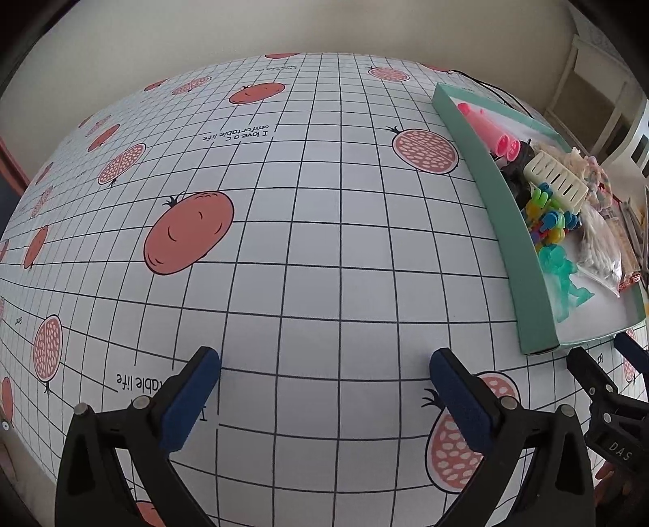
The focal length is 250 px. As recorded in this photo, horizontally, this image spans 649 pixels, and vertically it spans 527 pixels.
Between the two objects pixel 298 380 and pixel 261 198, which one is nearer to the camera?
pixel 298 380

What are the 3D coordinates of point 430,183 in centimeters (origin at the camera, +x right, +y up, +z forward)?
(7.9, 7.1, 16.3)

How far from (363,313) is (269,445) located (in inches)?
3.15

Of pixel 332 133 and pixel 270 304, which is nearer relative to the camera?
pixel 270 304

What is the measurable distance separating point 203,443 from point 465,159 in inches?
10.90

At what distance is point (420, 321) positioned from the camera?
0.394ft

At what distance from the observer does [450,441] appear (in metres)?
0.09

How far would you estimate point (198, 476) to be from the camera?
8.5 centimetres

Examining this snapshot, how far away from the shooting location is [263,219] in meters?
0.15

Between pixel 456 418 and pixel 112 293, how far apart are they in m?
0.21

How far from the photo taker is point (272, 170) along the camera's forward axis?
0.546ft

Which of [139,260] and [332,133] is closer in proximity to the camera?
[139,260]

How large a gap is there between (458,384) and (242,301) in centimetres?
10.8

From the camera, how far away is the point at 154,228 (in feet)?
0.48

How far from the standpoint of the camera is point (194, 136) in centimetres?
19.7

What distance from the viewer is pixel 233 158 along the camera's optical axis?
175 millimetres

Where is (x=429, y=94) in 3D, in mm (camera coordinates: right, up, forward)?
(142, 245, 242)
